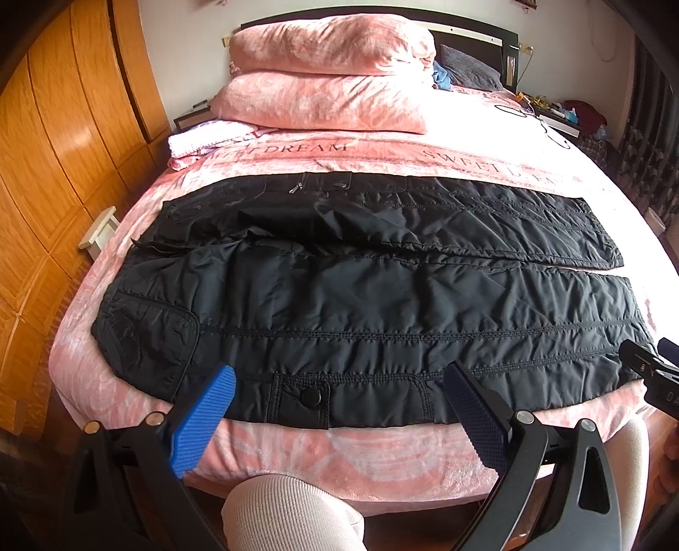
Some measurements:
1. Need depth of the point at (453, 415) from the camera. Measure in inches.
Looks like 8 inches.
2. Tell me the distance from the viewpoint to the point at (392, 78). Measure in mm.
Looks like 500 millimetres.
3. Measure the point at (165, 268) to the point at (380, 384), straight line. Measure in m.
Best guess: 0.31 metres.
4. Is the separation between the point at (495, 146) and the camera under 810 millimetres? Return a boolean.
True
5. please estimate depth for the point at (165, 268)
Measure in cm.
The point at (165, 268) sits about 30 centimetres away.
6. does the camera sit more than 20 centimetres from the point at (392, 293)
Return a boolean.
True
